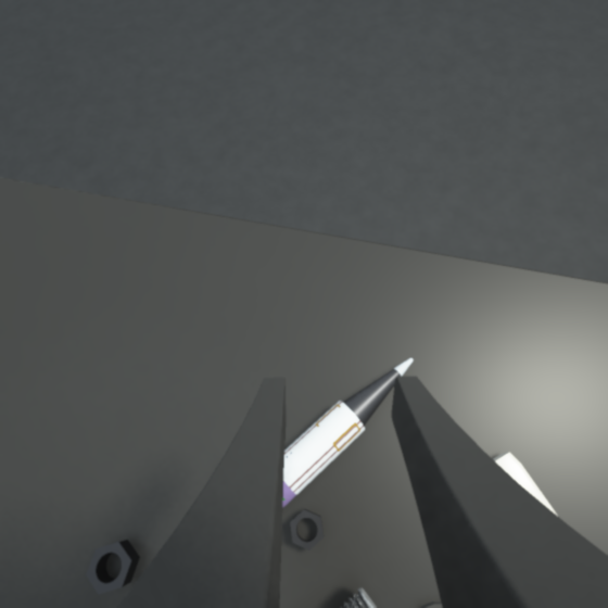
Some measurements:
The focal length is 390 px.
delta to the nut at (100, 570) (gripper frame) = left 0.09 m; down 0.10 m; forward 0.02 m
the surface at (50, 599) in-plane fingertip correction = left 0.11 m; down 0.11 m
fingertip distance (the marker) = 0.07 m
